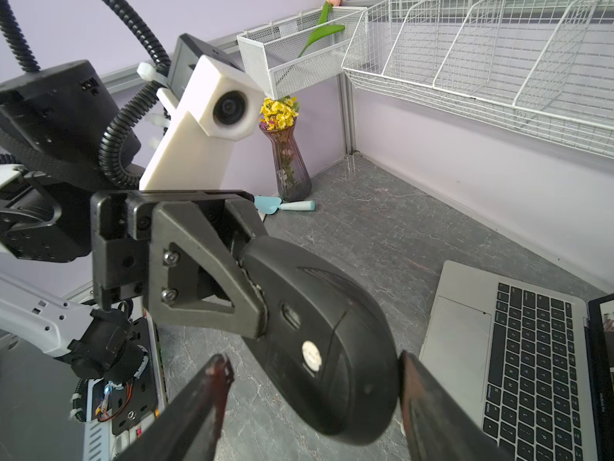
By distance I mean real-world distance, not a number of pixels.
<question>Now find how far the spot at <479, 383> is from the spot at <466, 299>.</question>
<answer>around 13.1 cm</answer>
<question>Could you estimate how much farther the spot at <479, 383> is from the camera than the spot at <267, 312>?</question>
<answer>around 26.6 cm</answer>
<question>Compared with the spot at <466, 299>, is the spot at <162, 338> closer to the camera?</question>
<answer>no</answer>
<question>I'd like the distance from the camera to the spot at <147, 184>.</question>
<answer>around 13.7 cm</answer>
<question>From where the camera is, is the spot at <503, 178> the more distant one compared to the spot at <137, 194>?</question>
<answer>yes</answer>
